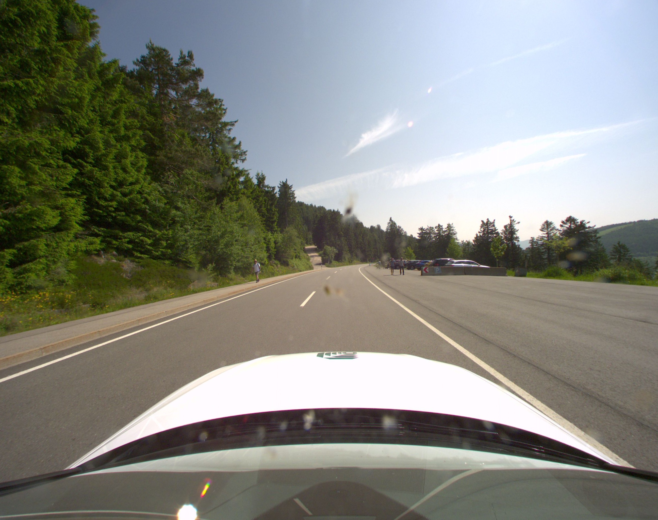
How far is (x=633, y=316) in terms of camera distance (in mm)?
6070

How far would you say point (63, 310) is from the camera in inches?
292

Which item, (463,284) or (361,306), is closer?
(361,306)

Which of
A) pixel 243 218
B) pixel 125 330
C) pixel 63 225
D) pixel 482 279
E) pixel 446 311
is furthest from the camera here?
pixel 243 218

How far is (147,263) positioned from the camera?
1377 centimetres

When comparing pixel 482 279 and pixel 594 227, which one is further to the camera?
pixel 594 227

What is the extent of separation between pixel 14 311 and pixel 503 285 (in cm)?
1929

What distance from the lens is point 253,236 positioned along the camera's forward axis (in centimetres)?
2290

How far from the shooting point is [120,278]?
11.1 metres

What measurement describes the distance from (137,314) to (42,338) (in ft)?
7.46

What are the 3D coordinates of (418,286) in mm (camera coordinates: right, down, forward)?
(4900, 1551, 14148)

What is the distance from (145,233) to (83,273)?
4818 millimetres

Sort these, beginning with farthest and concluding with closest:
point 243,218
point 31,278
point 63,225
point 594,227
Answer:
point 594,227 > point 243,218 > point 63,225 > point 31,278

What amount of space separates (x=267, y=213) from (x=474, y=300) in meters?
34.0

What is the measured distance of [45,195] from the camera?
8.67m

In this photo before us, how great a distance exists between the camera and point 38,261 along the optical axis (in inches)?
342

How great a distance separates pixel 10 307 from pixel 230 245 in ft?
41.1

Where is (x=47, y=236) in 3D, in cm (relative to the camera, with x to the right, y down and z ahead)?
(-1063, -82, 916)

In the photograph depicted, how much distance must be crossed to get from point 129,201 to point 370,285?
14324 mm

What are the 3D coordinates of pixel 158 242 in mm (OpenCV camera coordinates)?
(-10521, -926, 14779)

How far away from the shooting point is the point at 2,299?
6.95 meters

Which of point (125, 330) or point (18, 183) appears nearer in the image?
point (125, 330)

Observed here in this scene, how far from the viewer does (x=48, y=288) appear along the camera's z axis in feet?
27.0
